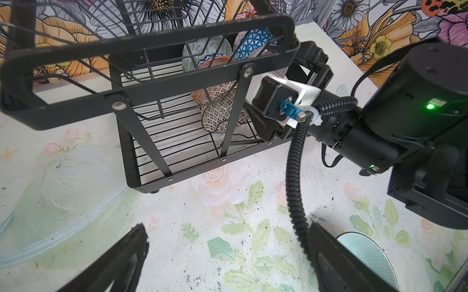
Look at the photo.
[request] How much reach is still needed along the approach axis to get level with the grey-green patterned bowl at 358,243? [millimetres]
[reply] 112
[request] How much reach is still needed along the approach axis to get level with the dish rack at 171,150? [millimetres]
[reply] 236
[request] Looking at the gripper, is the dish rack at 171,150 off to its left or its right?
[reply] left
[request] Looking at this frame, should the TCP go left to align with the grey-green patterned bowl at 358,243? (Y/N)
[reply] N.
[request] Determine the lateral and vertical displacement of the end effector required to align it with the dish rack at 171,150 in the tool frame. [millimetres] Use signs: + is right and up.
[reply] -114, -82
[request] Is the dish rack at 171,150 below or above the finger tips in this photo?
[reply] Above.
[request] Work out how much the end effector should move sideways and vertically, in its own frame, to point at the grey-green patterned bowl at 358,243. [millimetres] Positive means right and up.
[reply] 225, -185
